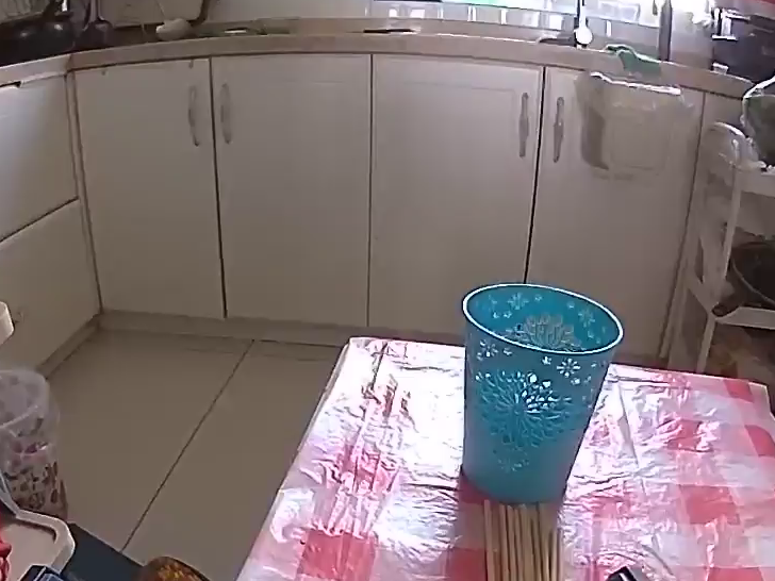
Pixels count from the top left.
### To turn away from the blue perforated holder cup at pixel (557, 376), should the wrist camera pan right or left?
left

### To push the blue perforated holder cup at pixel (557, 376) aside, should the gripper travel along the left or right part of the frame?
right

